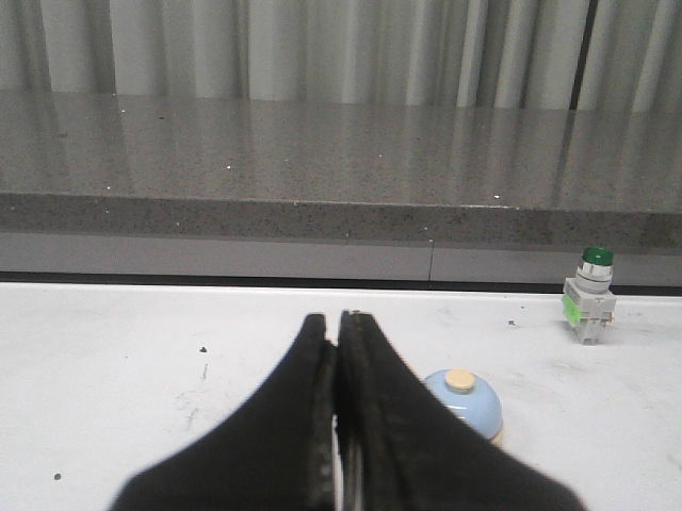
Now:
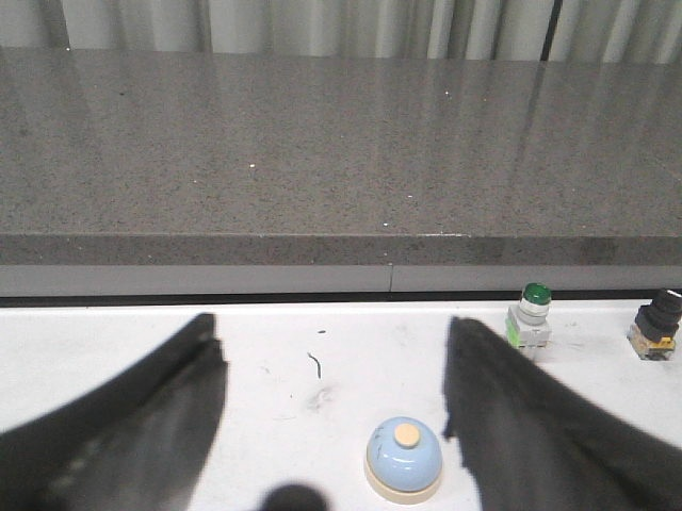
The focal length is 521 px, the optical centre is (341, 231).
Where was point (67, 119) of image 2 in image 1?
[107, 129]
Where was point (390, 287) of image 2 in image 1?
[429, 276]
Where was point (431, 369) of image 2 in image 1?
[480, 346]
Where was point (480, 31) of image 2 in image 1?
[507, 81]
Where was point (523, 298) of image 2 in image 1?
[582, 261]
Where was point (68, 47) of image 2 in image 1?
[114, 93]
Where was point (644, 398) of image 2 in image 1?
out of view
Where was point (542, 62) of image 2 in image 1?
[572, 110]
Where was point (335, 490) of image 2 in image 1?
hidden
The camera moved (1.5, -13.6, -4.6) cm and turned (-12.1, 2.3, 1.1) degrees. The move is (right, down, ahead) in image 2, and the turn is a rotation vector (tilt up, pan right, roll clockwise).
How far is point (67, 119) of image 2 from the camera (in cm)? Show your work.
In image 1: (107, 129)
Lens distortion: small
With the camera's turn undone = (107, 129) rotated by (12.1, -2.3, -1.1) degrees = (61, 10)
Disparity in y = 10 − 119 = -109 px
Pixels from centre = 10 − 231 = -221 px
Depth = (focal length × move down − pixels from centre × move ahead) / disparity = (521 × (-13.6) − (-221) × (-4.6)) / (-109) = (-7085.6 − 1016.6) / (-109) = -8102.2 / (-109) = 74.3 cm
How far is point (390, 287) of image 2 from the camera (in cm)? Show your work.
In image 1: (429, 276)
Lens distortion: small
With the camera's turn undone = (429, 276) rotated by (12.1, -2.3, -1.1) degrees = (408, 164)
Disparity in y = 164 − 287 = -123 px
Pixels from centre = 164 − 231 = -67 px
Depth = (focal length × move down − pixels from centre × move ahead) / disparity = (521 × (-13.6) − (-67) × (-4.6)) / (-123) = (-7085.6 − 308.2) / (-123) = -7393.8 / (-123) = 60.1 cm
